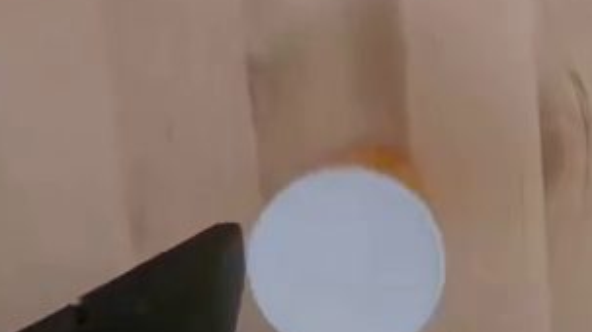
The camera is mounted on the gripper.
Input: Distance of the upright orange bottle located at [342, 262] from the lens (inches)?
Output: Roughly 5.7 in.
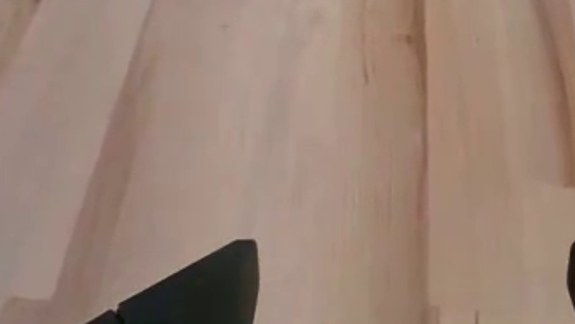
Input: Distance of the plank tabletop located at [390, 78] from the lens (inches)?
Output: Roughly 10.6 in.
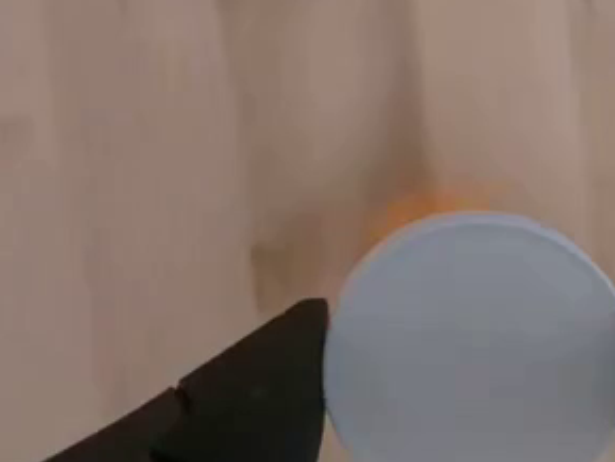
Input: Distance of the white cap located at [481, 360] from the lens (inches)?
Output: Roughly 3.7 in.
